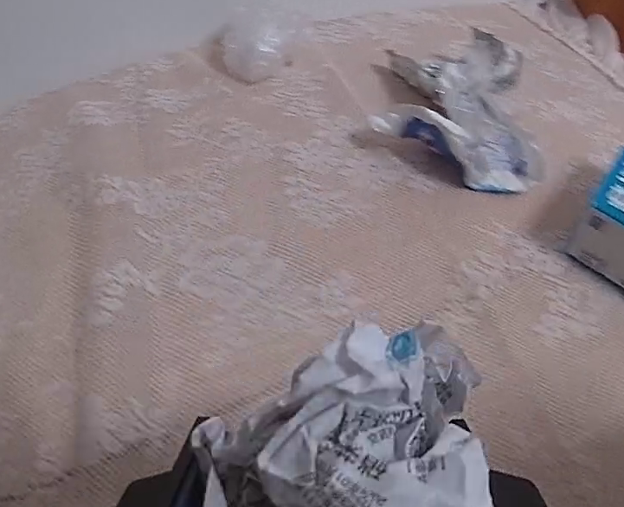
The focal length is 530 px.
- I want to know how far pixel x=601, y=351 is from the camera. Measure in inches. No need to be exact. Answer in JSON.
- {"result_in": 9}
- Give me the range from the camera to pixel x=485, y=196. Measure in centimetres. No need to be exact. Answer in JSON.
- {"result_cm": 31}
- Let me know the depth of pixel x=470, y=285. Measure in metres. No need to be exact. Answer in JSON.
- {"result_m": 0.26}
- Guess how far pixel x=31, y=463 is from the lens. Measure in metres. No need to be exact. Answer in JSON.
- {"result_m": 0.19}
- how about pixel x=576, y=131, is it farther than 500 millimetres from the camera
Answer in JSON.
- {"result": false}
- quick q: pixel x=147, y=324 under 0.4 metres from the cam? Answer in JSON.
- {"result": true}
